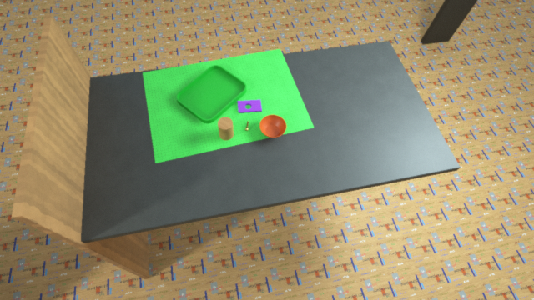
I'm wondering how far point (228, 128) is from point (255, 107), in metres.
0.173
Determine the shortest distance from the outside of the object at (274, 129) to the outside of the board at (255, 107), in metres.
0.049
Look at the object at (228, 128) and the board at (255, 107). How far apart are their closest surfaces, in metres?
0.074
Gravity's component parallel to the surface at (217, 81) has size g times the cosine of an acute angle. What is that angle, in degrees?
90
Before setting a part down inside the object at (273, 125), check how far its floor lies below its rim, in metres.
0.031
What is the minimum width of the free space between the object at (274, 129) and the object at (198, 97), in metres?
0.137
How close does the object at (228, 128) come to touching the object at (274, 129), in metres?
0.092
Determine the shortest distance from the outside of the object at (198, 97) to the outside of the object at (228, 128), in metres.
0.046
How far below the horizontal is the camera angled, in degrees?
61
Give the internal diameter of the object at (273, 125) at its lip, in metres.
0.091
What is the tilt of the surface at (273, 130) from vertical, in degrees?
89
